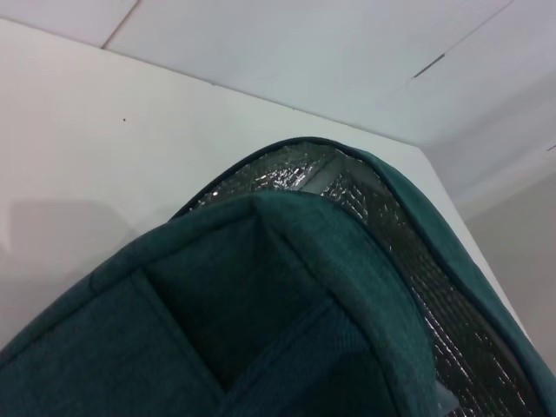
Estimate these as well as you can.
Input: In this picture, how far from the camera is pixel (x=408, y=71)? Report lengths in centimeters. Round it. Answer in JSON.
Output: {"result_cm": 63}
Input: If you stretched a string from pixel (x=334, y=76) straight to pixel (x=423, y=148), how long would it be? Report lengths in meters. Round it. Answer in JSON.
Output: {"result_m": 0.37}
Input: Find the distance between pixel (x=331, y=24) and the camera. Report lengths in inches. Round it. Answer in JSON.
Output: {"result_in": 19}
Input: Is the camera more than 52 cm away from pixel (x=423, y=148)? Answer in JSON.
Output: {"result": true}
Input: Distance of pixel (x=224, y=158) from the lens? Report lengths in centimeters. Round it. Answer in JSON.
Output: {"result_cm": 47}
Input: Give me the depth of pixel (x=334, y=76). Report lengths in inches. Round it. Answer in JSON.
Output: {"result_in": 23}
